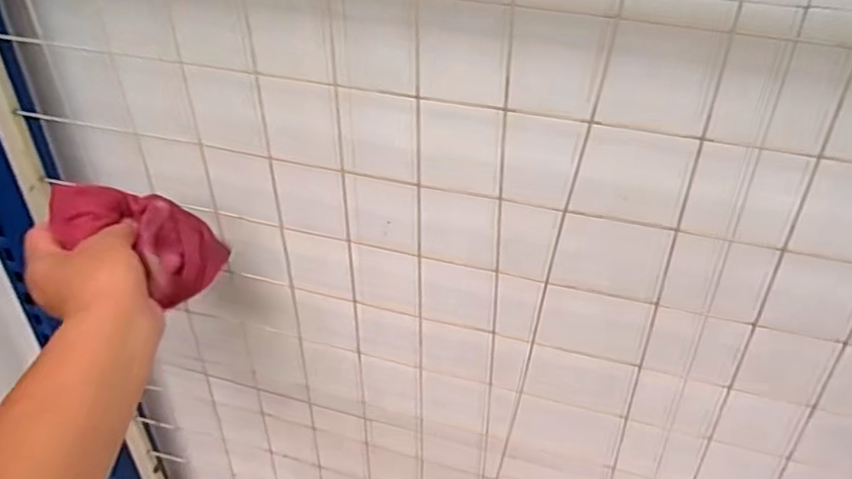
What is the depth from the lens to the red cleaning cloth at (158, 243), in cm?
43.3
